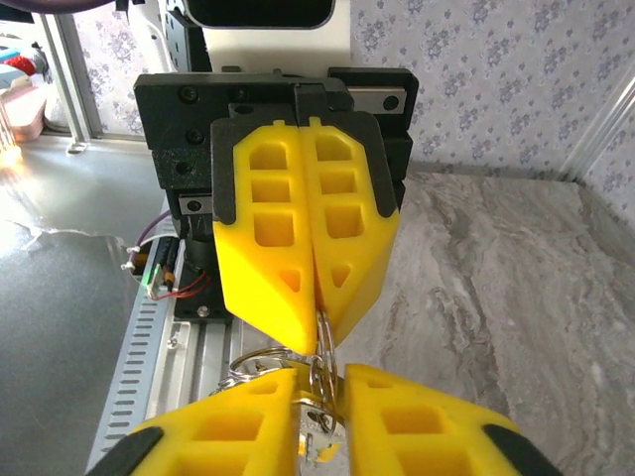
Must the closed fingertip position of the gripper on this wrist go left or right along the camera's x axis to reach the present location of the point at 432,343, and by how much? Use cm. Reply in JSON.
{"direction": "right", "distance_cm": 14.2}

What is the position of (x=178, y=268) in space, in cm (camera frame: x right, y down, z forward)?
(-18.9, 4.0, 51.9)

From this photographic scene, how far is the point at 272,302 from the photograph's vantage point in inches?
3.83

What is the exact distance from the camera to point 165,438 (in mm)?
62

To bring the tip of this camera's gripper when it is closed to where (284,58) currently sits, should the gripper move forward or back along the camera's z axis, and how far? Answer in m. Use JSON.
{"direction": "forward", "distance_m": 0.051}

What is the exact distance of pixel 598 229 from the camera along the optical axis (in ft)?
2.38

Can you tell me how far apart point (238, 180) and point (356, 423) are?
0.07 meters

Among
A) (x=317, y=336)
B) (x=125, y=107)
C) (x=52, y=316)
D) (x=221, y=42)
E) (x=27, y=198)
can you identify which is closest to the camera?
(x=317, y=336)

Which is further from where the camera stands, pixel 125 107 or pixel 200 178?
pixel 125 107

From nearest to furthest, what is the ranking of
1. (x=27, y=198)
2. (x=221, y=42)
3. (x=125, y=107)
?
(x=221, y=42)
(x=27, y=198)
(x=125, y=107)

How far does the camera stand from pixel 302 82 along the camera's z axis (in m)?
0.13

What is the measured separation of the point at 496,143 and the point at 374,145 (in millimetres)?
811

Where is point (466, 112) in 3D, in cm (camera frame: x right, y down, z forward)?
(29.3, -24.9, 76.3)

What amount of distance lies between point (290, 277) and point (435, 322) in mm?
458

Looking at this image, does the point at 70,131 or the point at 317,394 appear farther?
the point at 70,131

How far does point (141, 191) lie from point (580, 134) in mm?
887

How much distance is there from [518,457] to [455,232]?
636mm

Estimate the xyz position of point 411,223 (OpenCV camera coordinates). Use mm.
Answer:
(156, -25, 655)

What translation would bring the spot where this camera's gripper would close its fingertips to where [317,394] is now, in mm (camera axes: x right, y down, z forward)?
(-2, 3, 1)

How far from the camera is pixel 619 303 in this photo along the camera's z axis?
1.929 feet

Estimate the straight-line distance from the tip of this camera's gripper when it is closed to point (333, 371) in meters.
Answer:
0.004

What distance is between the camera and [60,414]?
37.0 centimetres

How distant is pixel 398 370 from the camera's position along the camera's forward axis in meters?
0.45

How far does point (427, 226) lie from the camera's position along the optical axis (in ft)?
2.15

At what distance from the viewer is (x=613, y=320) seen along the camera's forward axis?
0.56m

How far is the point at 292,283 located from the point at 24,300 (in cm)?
49.2
